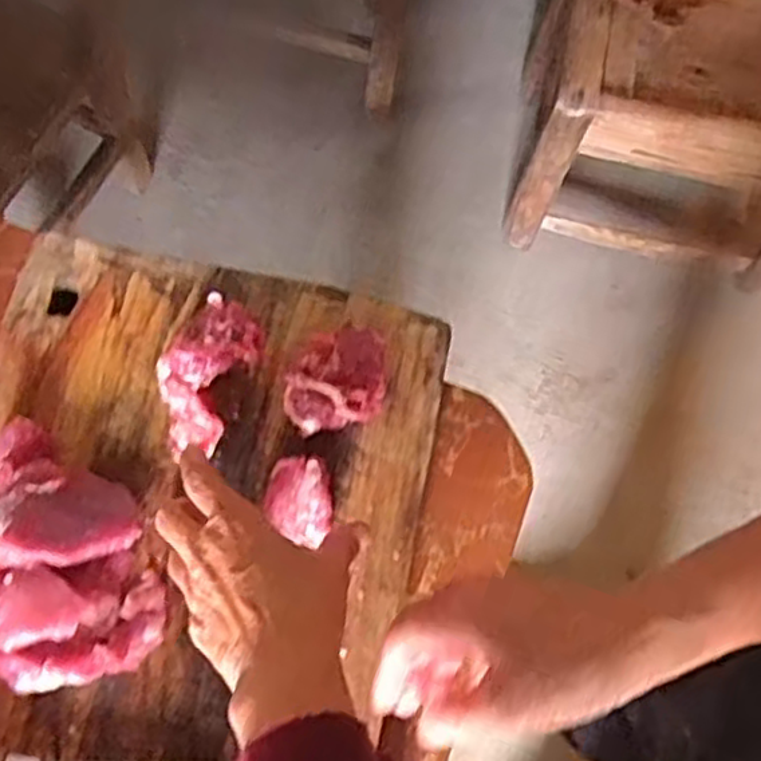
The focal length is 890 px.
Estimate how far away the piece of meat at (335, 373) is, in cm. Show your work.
Opposite edges: (337, 328), (337, 430)
Physical size ≈ 6.1 cm
Apparent size = 430 − 328 = 102 px
Distance from the camera = focal length × physical size ÷ apparent size = 890 × 6.1 ÷ 102 = 53.2 cm
